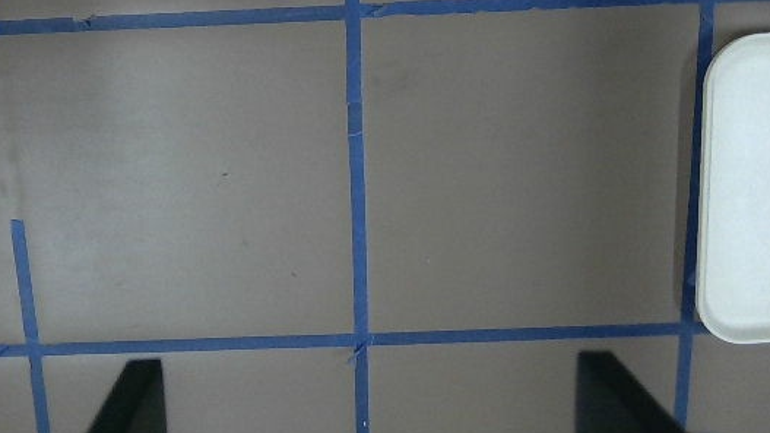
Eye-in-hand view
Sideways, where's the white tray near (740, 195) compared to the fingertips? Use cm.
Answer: Around 28.6 cm right.
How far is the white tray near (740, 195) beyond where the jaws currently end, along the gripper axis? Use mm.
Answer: About 318 mm, forward only.
